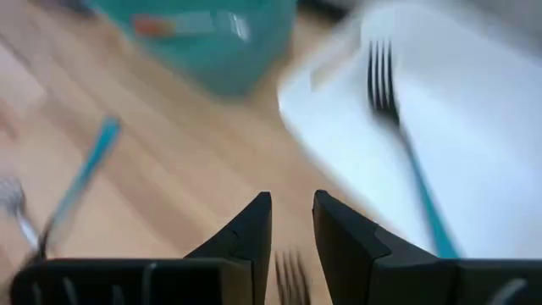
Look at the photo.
Q1. sideways and vertical correction to aim the gripper at the white bin seen at x=483, y=101? (in millimetres)
A1. right 155, up 20

Q2. how much sideways and how much vertical for the gripper to target the teal-handled fork seen at x=396, y=119
(in millimetres)
A2. right 101, up 0

Q3. Would a 190 millimetres advance of the TCP along its approach vector fall short of the teal-handled fork seen at x=396, y=119? Write 1 for yes and 0 for no.
A3. 0

